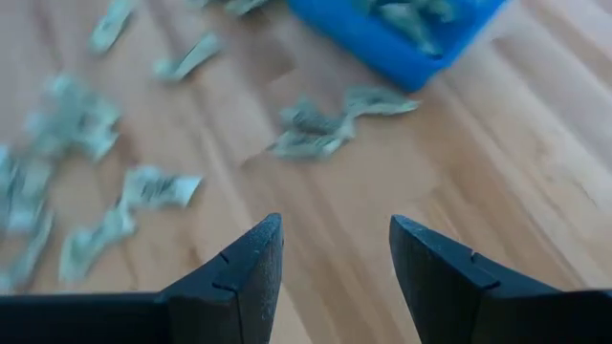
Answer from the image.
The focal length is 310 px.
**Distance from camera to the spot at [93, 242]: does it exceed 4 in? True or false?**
true

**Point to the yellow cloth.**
I can't see the yellow cloth here.

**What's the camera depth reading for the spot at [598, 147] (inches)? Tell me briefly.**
Looking through the camera, the spot at [598, 147] is about 8.2 in away.

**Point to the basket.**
[402, 57]

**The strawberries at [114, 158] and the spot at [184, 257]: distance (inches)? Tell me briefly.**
I can't spot any strawberries.

